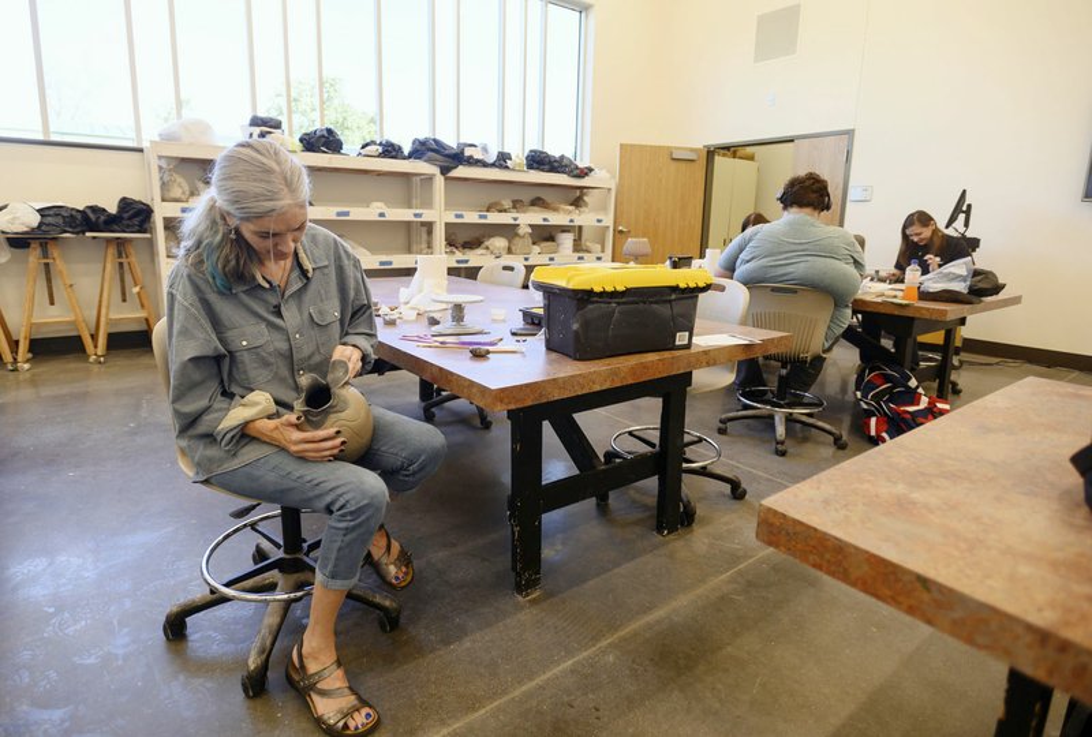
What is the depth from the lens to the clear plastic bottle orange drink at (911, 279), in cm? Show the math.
Opposite edges: (914, 261), (910, 302)
Actual size across the line of sight: about 20.7 cm
Apparent size = sqrt((914 - 910)^2 + (302 - 261)^2) = 41 px
Focal length: about 630 px
Depth = focal length * actual size / apparent size = 630 * 20.7 / 41 = 318.1 cm
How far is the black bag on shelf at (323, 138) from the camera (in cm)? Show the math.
Opposite edges: (298, 140), (343, 142)
Actual size across the line of sight: about 34.9 cm
Apparent size = sqrt((343 - 298)^2 + (142 - 140)^2) = 45 px
Depth = focal length * actual size / apparent size = 630 * 34.9 / 45 = 488.6 cm
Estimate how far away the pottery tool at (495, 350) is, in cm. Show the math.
Opposite edges: (469, 351), (523, 351)
Actual size across the line of sight: about 14.6 cm
Apparent size = 523 - 469 = 54 px
Depth = focal length * actual size / apparent size = 630 * 14.6 / 54 = 170.3 cm
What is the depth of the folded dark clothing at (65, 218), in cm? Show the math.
Opposite edges: (35, 228), (88, 228)
Actual size across the line of sight: about 35.3 cm
Apparent size = 88 - 35 = 53 px
Depth = focal length * actual size / apparent size = 630 * 35.3 / 53 = 419.6 cm
